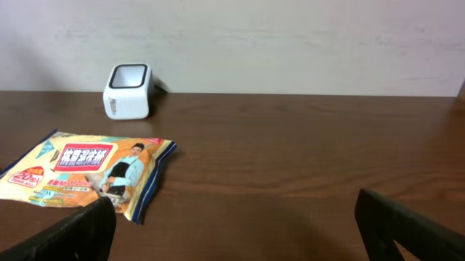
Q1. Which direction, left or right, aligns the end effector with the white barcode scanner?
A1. left

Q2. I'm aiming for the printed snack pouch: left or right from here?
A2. left

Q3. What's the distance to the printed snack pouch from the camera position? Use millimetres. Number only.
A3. 307

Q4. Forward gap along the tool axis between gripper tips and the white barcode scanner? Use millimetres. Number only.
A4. 385

